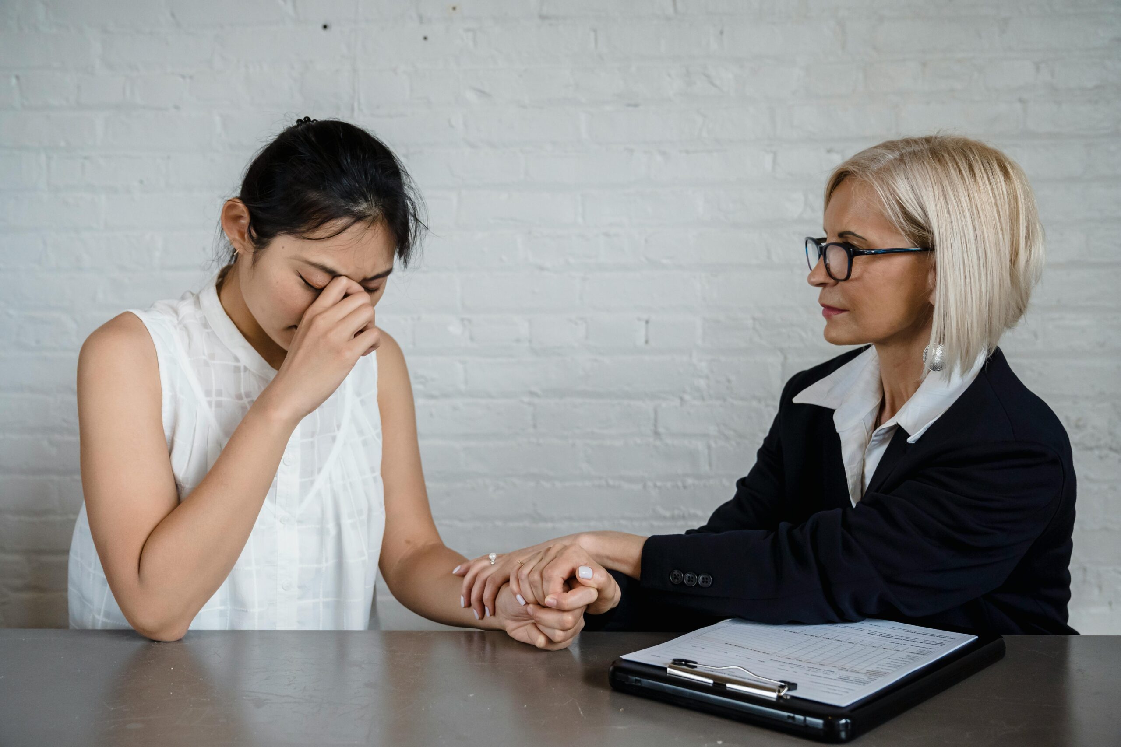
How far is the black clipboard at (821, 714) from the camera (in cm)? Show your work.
Opposite edges: (609, 682), (999, 659)
True size ≈ 36.2 cm
Apparent size = √((999 - 609)² + (682 - 659)²) = 391 px
Focal length ≈ 890 px
Distance from the camera = focal length · true size / apparent size = 890 · 36.2 / 391 = 82.4 cm
